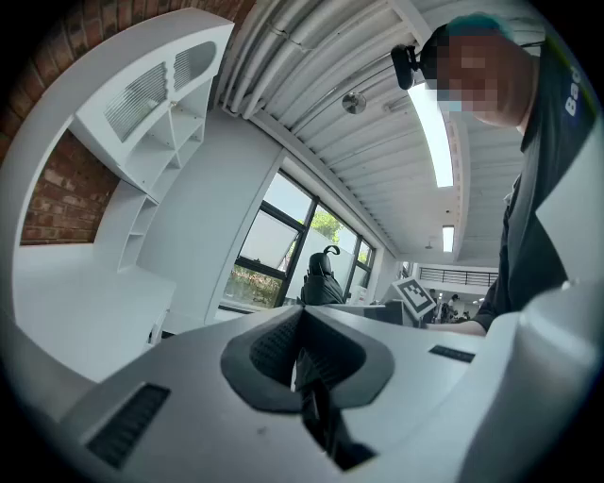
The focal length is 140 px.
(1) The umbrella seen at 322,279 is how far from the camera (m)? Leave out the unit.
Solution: 0.23
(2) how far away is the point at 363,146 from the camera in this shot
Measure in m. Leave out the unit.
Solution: 1.59
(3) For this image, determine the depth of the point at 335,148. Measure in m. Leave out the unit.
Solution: 1.79
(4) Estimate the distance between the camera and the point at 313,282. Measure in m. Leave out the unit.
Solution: 0.23
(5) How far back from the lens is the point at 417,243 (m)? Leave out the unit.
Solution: 3.22
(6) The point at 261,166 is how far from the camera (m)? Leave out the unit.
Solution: 1.60
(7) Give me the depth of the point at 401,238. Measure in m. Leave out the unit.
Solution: 3.33
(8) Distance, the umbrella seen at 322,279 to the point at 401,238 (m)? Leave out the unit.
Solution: 4.07
